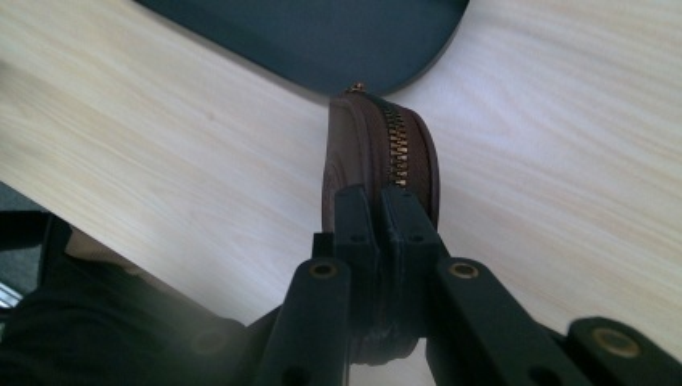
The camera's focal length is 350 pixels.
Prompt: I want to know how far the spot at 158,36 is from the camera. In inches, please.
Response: 10.8

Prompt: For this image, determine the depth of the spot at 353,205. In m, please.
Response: 0.099

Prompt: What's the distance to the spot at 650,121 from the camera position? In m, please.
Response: 0.218

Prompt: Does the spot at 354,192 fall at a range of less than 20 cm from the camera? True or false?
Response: true

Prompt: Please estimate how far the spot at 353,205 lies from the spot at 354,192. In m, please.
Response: 0.016

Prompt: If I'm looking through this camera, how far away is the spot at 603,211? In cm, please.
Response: 23.0

